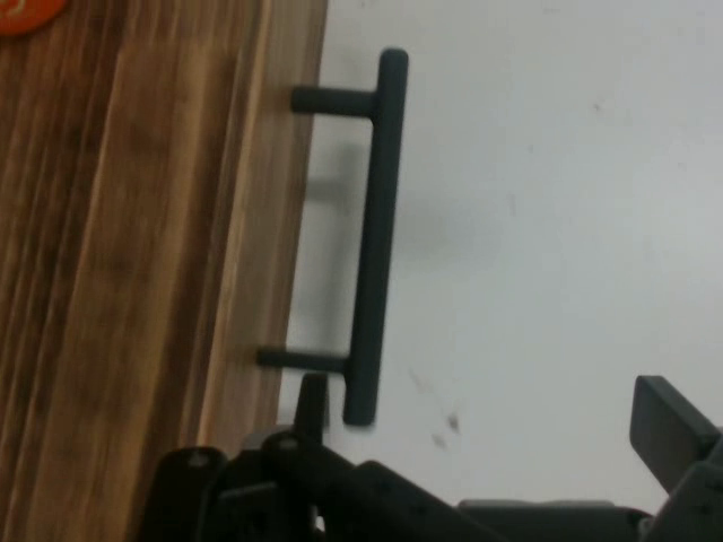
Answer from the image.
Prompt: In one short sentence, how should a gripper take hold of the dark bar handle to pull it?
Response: Close the fingers around the long bar between its two posts, then pull gently and straight.

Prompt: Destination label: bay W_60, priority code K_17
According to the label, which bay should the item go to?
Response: Bay W_60

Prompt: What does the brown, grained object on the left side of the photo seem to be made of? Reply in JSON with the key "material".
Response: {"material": "wood"}

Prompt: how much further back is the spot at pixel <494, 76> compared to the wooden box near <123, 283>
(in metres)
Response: 0.148

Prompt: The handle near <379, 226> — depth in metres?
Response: 0.312

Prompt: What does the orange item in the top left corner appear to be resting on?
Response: The brown wooden surface

